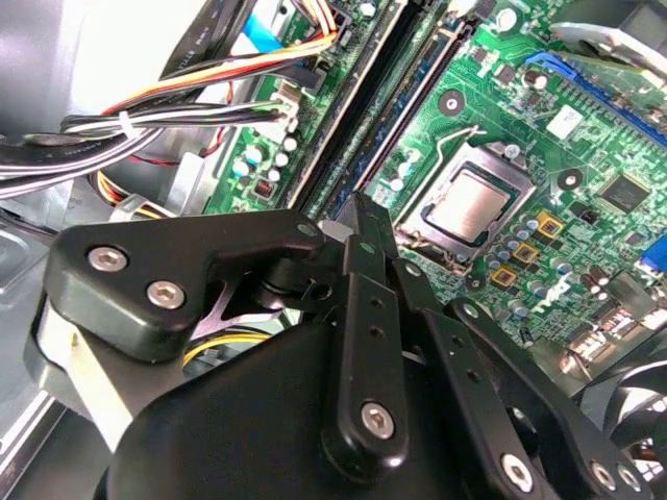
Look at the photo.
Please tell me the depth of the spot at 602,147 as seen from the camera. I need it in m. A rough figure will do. 0.20
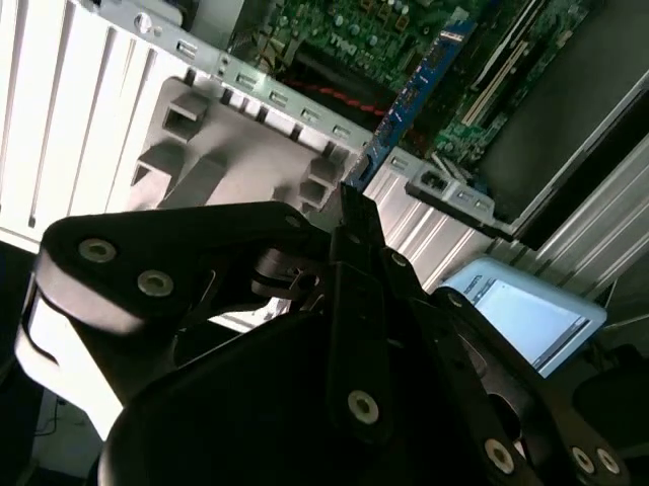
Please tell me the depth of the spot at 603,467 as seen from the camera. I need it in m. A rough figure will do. 0.08
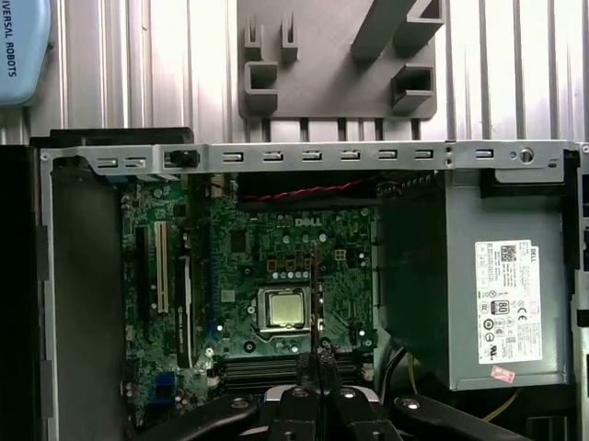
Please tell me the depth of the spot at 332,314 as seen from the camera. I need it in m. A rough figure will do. 0.37
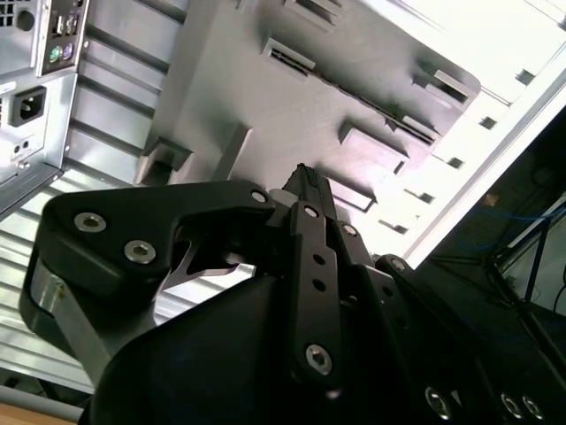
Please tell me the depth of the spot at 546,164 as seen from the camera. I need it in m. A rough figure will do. 1.11
